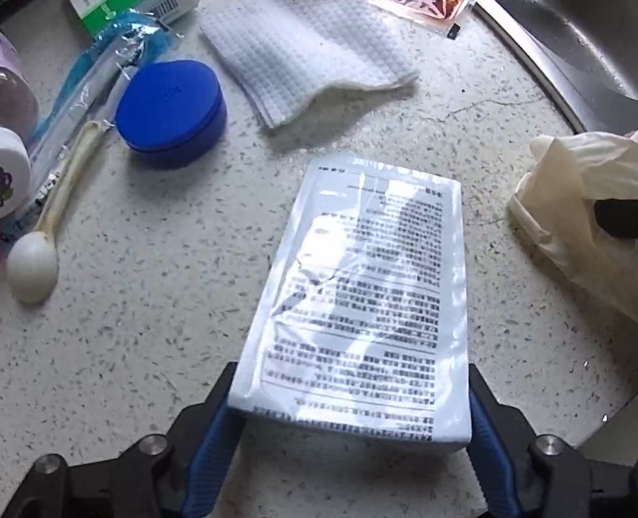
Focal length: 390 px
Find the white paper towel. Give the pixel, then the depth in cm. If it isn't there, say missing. 305,34, 14.6 cm
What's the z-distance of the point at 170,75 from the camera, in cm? Measured from the camera, the point at 170,75 is 13.1 cm away.
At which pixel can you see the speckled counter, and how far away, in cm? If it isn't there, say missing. 192,349, 12.1 cm
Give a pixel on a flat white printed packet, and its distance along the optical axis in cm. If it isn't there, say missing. 368,298, 10.1 cm
